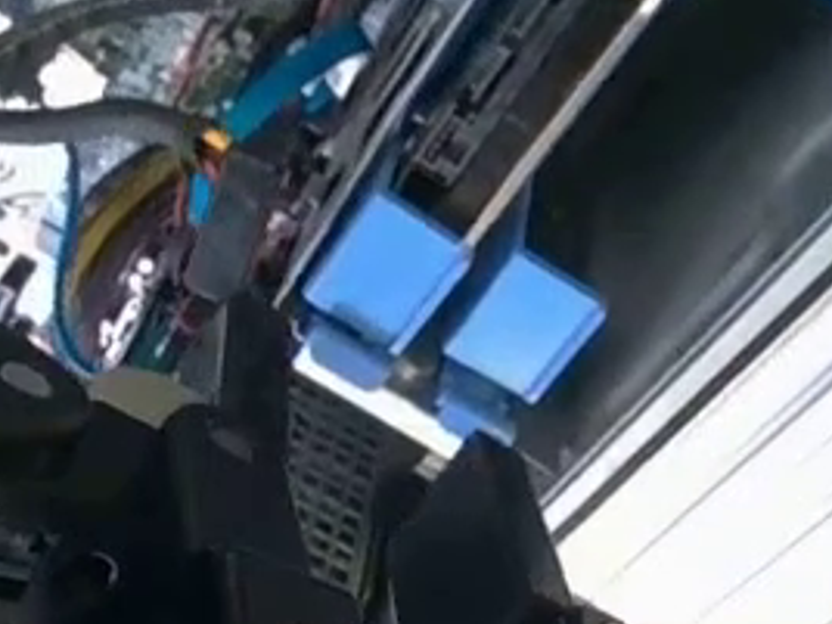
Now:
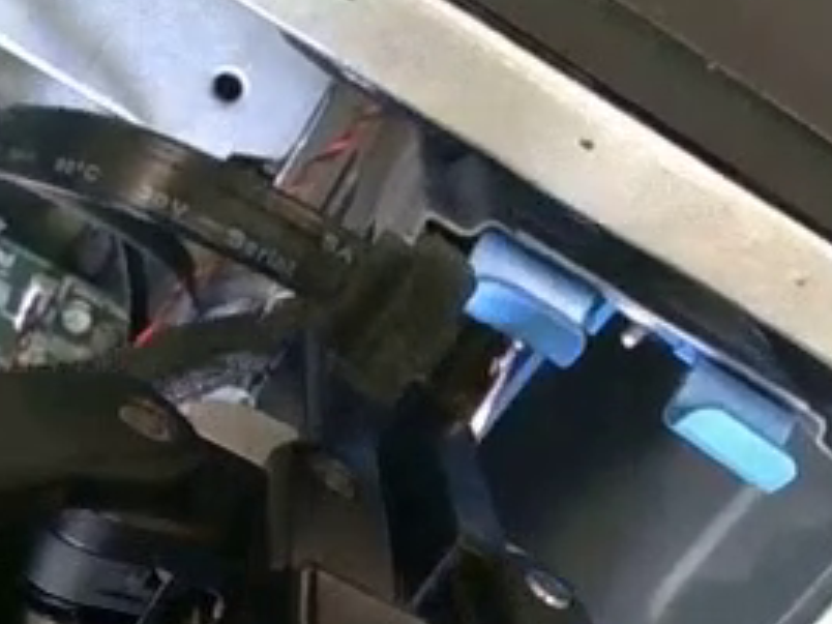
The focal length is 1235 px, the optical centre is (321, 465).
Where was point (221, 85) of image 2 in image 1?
out of view
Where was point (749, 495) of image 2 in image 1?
out of view
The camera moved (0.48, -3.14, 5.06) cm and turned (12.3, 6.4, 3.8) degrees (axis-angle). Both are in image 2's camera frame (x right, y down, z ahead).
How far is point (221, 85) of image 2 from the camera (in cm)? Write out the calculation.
In image 1: out of view, so can't triangulate
Depth by eye ≈ 19.3 cm
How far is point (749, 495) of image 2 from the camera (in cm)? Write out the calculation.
In image 1: out of view, so can't triangulate
Depth by eye ≈ 18.6 cm
